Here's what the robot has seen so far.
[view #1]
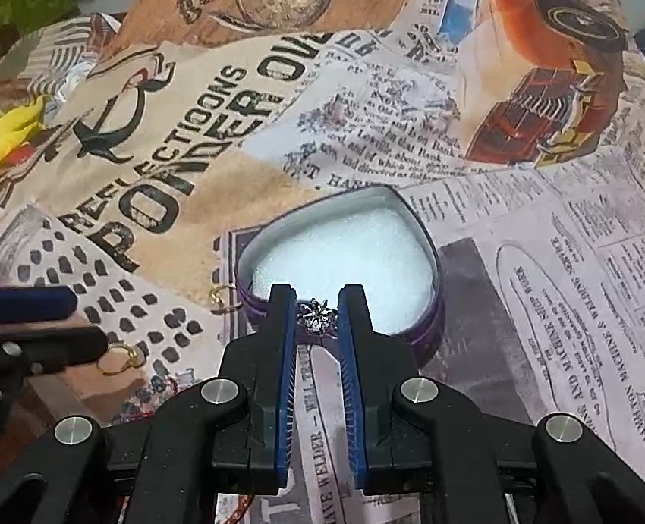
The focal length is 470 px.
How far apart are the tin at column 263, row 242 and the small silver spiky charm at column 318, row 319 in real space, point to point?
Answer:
About 9.1 centimetres
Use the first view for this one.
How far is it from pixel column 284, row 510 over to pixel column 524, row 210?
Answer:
About 21.3 centimetres
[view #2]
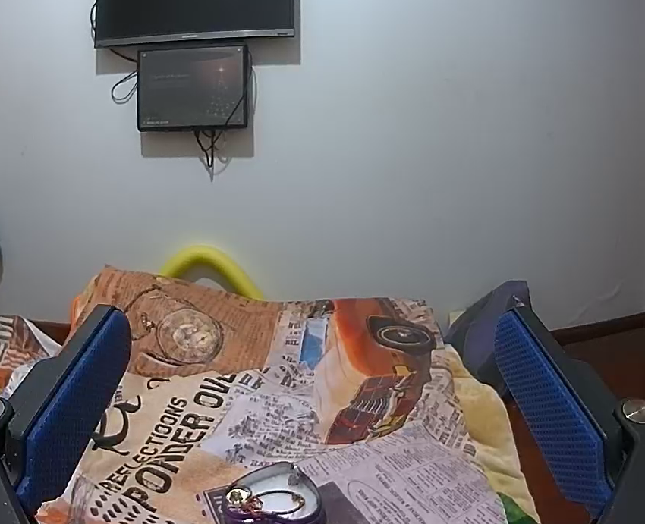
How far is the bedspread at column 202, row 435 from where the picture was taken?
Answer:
About 55.9 centimetres
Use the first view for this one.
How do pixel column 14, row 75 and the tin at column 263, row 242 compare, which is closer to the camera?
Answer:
The tin at column 263, row 242
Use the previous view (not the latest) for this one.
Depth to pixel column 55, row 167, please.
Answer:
About 30.7 centimetres
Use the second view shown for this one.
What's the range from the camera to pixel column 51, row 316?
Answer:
About 171.4 centimetres
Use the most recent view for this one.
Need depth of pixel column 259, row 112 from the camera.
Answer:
About 155.7 centimetres
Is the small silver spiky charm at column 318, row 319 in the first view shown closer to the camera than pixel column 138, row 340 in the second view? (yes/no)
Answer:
Yes
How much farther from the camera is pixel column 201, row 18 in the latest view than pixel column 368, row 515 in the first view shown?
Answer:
121.9 centimetres
